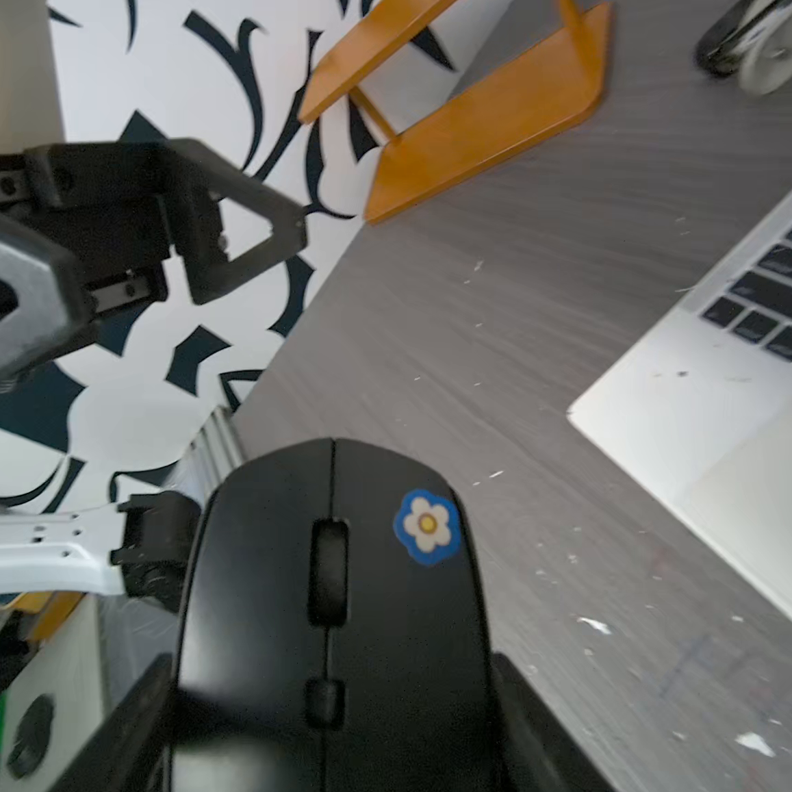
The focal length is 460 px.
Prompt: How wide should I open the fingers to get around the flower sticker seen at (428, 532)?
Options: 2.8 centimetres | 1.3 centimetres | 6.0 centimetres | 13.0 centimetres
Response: 1.3 centimetres

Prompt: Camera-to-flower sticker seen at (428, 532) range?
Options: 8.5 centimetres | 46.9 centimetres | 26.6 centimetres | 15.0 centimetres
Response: 8.5 centimetres

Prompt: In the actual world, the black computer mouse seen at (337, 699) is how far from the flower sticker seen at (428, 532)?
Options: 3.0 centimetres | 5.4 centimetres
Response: 3.0 centimetres

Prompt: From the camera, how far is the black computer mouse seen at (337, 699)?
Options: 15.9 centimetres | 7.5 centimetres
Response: 7.5 centimetres

